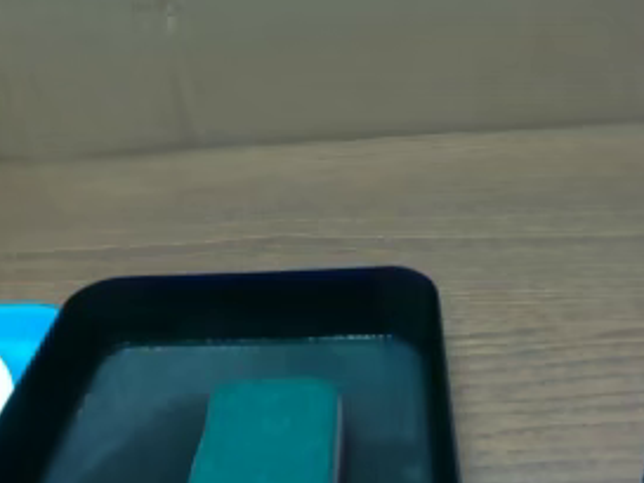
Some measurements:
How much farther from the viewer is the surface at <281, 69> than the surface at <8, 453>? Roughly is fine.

It's 275 millimetres farther away.

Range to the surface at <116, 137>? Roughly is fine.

The depth is 640 millimetres.

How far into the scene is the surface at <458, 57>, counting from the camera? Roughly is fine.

Roughly 583 millimetres from the viewpoint.

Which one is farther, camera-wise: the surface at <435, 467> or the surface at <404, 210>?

I think the surface at <404, 210>.

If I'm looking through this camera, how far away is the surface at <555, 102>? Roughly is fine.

The depth is 600 millimetres.

